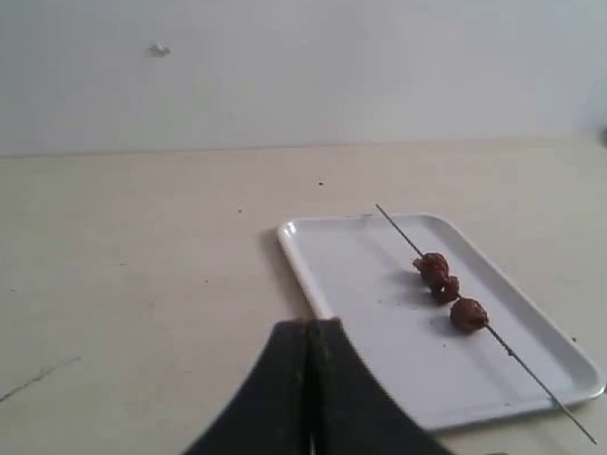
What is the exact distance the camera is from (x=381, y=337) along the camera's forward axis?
428mm

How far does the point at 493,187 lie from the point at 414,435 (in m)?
0.681

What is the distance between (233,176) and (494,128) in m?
0.447

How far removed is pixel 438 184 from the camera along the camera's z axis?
2.296ft

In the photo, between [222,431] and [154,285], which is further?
[154,285]

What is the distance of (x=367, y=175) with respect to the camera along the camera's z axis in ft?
2.282

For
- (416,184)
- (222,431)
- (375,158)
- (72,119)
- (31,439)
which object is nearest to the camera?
(222,431)

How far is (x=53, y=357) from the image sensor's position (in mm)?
371

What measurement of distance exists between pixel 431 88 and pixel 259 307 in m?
0.467

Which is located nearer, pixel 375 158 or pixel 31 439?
pixel 31 439

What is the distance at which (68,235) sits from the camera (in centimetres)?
49.4

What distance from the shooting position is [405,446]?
0.072m

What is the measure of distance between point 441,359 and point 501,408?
0.174ft

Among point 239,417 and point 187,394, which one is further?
point 187,394

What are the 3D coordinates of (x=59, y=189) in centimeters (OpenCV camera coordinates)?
(-24.6, -3.9, 56.2)

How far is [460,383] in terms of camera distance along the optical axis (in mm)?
398

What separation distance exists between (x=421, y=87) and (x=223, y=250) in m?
0.409

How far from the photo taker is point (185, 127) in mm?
663

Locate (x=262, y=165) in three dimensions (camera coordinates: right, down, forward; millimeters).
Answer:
(-50, -76, 680)

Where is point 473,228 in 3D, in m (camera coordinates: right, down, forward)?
(0.185, 0.001, 0.610)

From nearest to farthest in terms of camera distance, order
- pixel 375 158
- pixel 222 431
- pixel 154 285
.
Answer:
1. pixel 222 431
2. pixel 154 285
3. pixel 375 158

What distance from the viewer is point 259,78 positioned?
663 millimetres

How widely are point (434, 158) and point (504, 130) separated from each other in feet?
0.579
